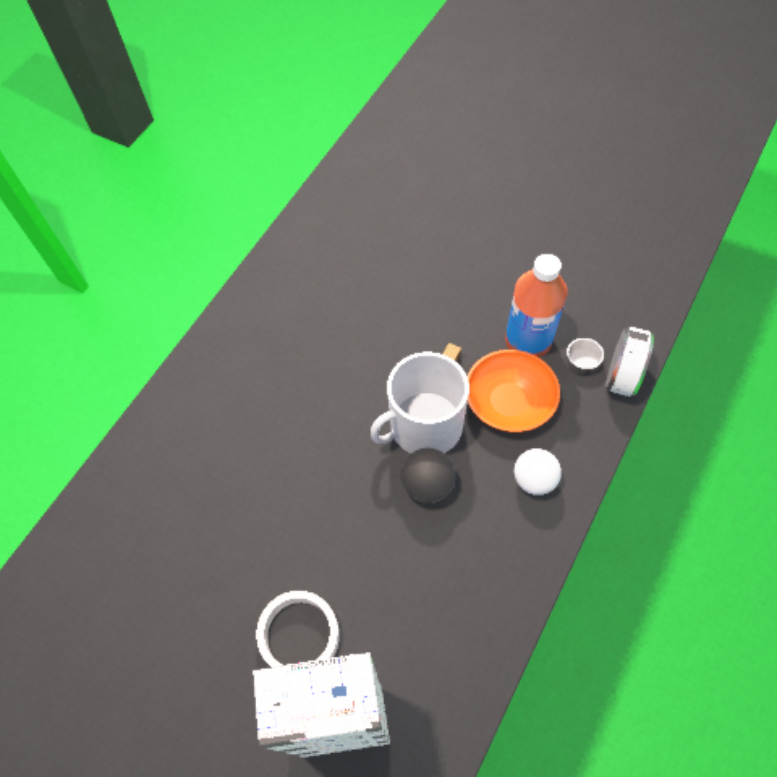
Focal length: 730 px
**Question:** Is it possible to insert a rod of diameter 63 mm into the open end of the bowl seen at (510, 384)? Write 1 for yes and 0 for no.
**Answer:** 1

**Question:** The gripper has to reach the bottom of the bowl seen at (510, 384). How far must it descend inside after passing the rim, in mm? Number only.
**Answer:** 28

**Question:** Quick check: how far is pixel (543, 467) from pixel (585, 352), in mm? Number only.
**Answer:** 211

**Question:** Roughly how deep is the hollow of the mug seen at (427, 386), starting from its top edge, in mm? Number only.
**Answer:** 97

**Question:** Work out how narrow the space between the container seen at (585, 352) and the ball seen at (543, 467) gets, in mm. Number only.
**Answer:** 135

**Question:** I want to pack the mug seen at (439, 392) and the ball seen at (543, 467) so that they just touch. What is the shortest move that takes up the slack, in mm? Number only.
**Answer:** 78

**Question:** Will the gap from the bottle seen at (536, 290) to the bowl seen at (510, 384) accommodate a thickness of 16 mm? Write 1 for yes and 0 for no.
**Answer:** 0

